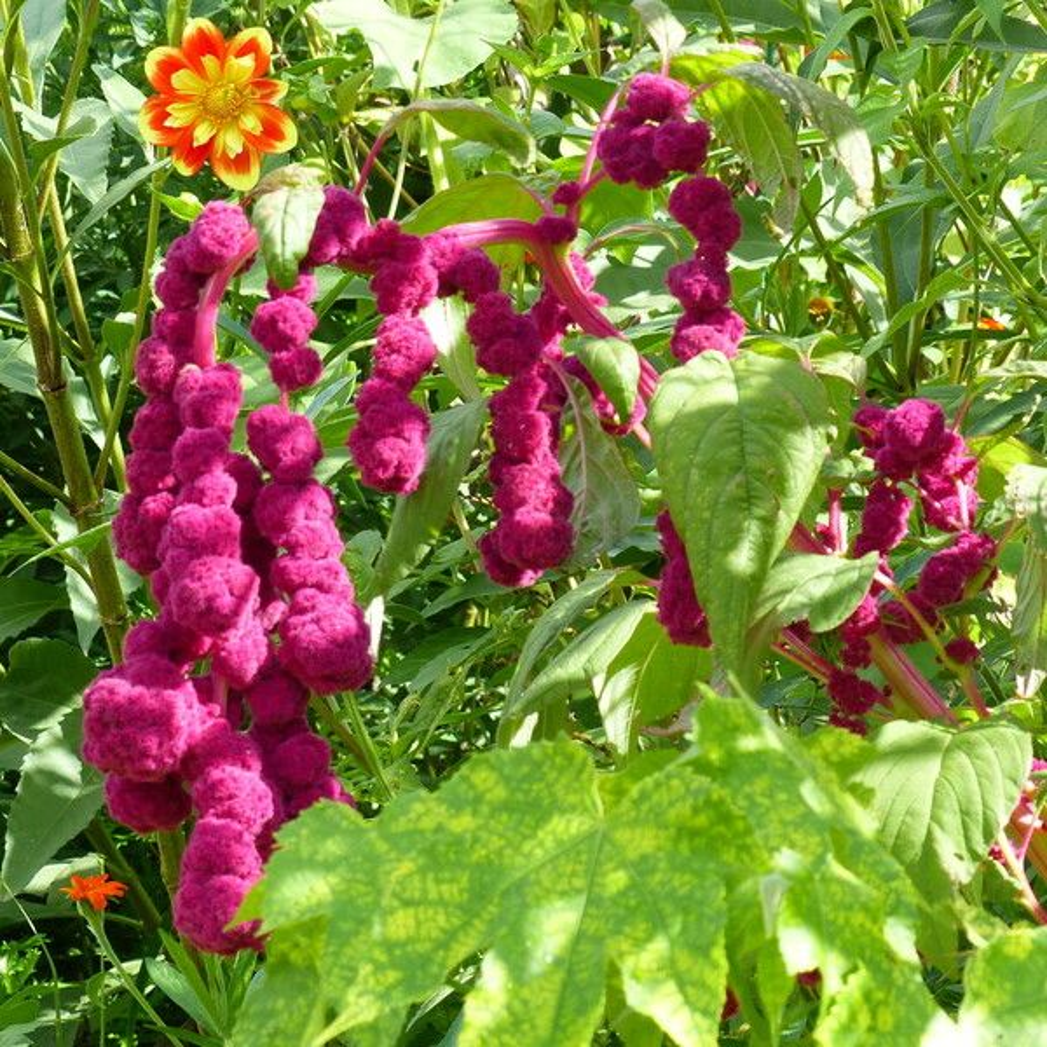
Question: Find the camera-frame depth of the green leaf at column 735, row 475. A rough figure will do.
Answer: 1.5 m

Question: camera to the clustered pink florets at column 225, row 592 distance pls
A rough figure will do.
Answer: 1.5 m

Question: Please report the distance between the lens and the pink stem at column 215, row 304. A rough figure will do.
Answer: 1.6 m

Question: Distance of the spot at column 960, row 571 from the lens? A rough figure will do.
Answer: 1.7 m

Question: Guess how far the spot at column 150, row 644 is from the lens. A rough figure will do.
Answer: 1.5 m

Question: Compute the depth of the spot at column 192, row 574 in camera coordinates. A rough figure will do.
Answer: 1.5 m

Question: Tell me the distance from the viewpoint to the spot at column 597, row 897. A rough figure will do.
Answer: 1.2 m

